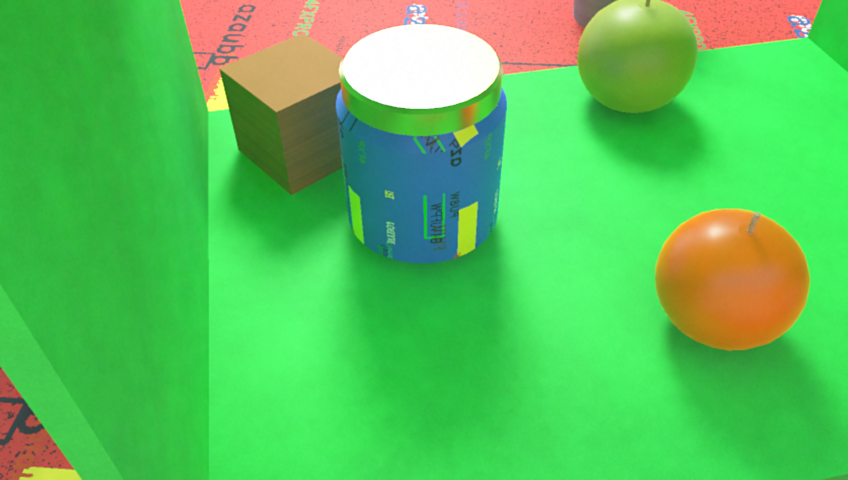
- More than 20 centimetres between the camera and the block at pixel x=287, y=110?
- yes
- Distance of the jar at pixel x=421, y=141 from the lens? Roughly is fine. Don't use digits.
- thirty-two centimetres
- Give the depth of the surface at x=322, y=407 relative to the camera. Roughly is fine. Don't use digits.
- thirty-one centimetres
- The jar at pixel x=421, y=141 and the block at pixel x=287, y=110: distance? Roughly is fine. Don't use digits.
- ten centimetres
